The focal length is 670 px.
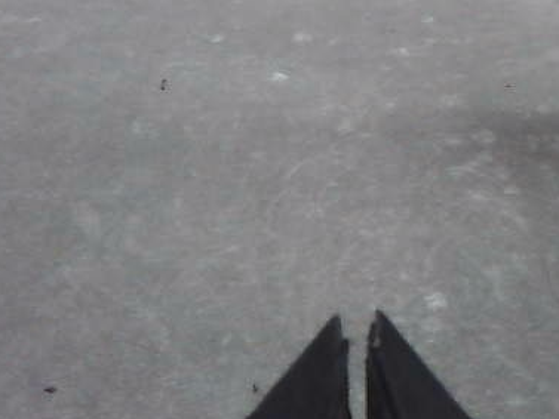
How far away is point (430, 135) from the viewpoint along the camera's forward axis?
0.403 meters

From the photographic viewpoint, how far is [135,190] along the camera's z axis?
1.199 ft

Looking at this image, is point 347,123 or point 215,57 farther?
point 215,57

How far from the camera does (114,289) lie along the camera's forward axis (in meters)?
0.304

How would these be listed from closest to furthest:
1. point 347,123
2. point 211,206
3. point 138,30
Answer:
point 211,206
point 347,123
point 138,30

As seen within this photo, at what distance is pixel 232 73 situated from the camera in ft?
1.579

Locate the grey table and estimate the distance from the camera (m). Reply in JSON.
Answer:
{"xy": [160, 191], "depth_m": 0.363}

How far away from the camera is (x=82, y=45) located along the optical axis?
522 mm

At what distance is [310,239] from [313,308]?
47 mm

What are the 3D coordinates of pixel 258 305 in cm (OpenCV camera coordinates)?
(-0.9, 4.1, 29.2)

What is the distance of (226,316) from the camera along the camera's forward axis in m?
0.288

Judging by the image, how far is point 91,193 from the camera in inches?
14.33

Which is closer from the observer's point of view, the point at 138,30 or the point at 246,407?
the point at 246,407

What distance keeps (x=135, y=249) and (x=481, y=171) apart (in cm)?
19.0

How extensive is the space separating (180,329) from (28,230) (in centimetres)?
10.5

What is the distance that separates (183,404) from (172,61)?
0.305 m

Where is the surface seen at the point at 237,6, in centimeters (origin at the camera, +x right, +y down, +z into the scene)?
(-3.6, -17.8, 59.1)

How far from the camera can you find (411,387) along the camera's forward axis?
0.097 meters
